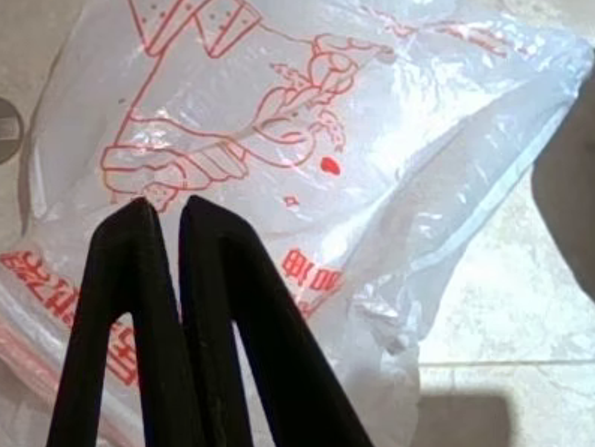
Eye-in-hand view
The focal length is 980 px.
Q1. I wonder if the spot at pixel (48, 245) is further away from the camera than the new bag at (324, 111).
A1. no

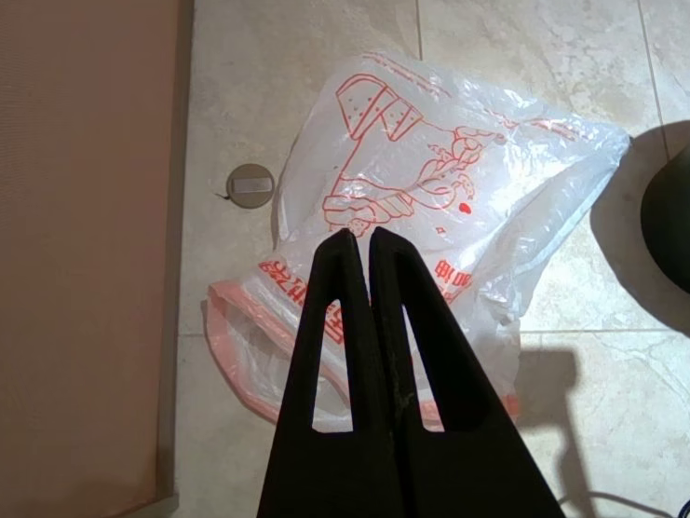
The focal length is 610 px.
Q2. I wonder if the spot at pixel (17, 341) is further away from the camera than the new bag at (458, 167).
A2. no

